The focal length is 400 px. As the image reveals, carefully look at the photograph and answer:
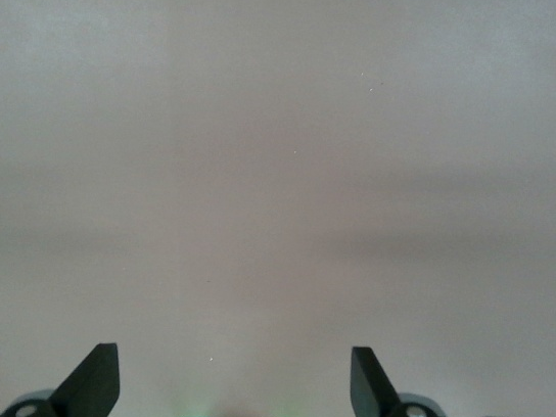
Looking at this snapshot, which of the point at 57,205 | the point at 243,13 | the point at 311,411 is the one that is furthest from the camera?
the point at 311,411

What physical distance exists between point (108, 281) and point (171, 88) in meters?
0.302

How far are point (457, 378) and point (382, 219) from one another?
0.317m

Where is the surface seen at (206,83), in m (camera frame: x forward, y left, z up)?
(0.510, 0.092, 0.162)

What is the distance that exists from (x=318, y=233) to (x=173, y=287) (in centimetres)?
23.4

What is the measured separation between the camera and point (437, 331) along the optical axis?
0.633 meters

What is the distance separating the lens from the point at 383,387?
0.118 m

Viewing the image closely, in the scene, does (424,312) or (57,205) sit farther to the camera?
(424,312)

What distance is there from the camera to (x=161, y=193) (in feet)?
1.808

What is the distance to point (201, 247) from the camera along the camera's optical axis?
1.893 feet

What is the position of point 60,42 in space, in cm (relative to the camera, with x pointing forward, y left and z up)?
(48.8, 27.5, 21.0)

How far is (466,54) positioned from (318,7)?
0.199 metres

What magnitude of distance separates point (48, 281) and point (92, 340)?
11.8 cm

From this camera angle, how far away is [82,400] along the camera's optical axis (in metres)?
0.117

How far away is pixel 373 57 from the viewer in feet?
1.669

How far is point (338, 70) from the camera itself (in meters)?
0.511

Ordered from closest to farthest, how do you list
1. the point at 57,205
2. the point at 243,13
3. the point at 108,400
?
the point at 108,400 < the point at 243,13 < the point at 57,205

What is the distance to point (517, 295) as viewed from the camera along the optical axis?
0.618m

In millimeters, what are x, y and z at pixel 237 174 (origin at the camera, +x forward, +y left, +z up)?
(547, 56, 47)

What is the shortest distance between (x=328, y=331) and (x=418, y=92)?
37.6 centimetres

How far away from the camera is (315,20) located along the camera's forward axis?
0.493 metres

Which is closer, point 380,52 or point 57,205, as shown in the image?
point 380,52

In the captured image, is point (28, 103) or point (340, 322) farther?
point (340, 322)
